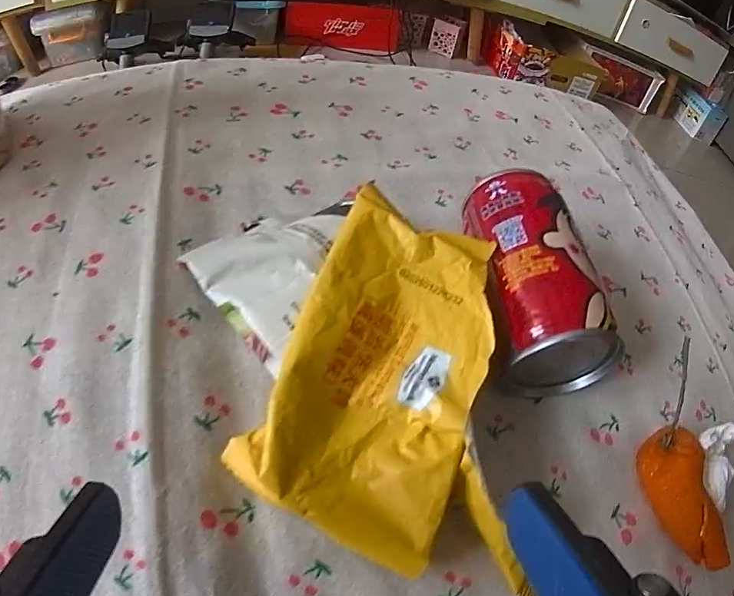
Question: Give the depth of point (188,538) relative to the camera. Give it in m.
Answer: Point (188,538) sits about 0.13 metres away.

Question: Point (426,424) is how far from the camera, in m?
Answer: Approximately 0.15 metres.

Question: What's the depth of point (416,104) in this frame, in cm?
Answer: 30 centimetres, roughly.

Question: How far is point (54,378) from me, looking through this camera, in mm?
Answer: 145 millimetres or so.

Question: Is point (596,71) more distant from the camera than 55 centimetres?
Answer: yes

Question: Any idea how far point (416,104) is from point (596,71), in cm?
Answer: I'd say 109 centimetres.

